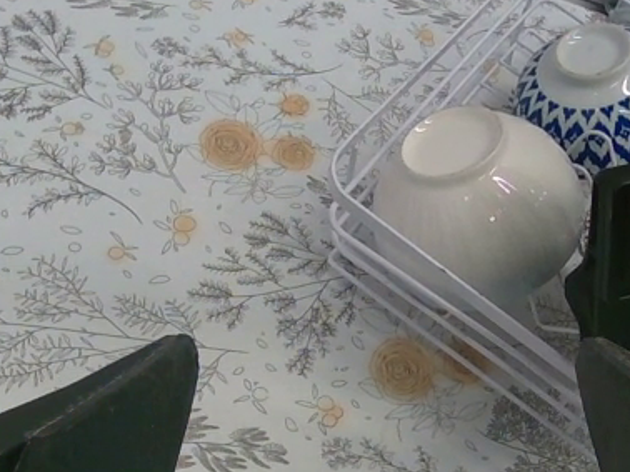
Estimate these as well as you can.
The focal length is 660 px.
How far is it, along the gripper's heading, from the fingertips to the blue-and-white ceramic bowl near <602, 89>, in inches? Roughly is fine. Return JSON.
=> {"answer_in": 10}
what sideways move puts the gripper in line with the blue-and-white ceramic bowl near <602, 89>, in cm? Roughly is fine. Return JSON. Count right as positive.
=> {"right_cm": 13}
